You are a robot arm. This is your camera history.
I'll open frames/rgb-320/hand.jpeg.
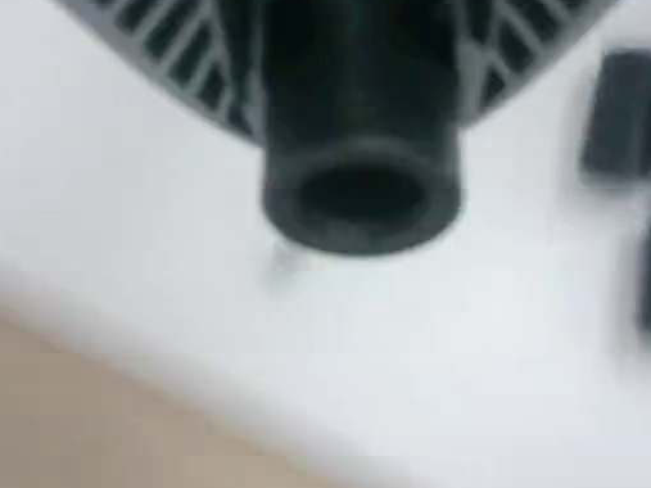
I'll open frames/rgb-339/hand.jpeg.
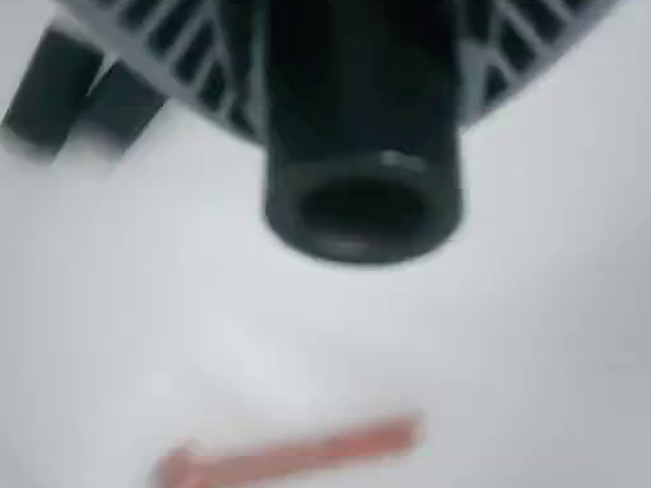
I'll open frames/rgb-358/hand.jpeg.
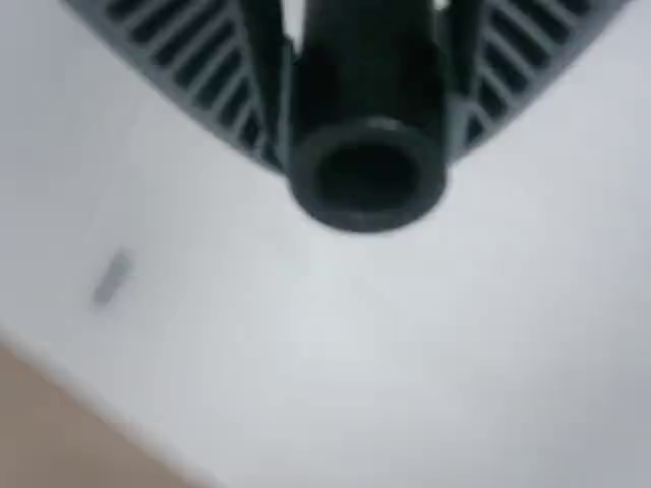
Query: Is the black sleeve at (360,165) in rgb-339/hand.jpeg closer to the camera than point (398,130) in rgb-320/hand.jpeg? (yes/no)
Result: Yes.
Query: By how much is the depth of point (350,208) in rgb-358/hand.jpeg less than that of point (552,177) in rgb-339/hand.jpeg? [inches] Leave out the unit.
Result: 8.5
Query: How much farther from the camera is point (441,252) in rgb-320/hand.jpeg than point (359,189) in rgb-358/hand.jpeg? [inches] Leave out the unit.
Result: 8.6
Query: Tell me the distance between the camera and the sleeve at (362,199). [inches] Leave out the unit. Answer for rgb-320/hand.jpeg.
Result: 4.6
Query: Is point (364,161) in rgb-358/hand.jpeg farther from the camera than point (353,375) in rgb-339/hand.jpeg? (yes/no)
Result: No.
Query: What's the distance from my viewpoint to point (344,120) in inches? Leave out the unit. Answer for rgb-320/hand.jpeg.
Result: 3.8
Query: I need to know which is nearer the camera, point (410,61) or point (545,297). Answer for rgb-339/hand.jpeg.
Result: point (410,61)
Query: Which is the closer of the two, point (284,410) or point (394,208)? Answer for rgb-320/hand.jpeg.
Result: point (394,208)
